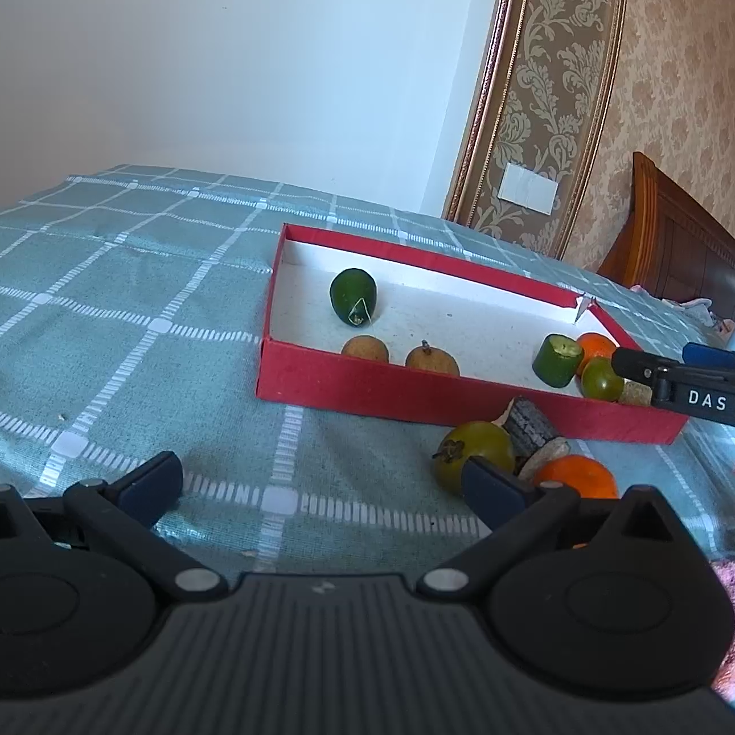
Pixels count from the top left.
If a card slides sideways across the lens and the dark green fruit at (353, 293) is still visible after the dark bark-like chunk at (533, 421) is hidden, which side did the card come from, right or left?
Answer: right
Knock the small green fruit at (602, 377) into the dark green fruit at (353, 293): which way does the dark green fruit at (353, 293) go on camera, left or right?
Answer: left
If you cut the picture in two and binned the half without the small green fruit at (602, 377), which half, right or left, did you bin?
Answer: left
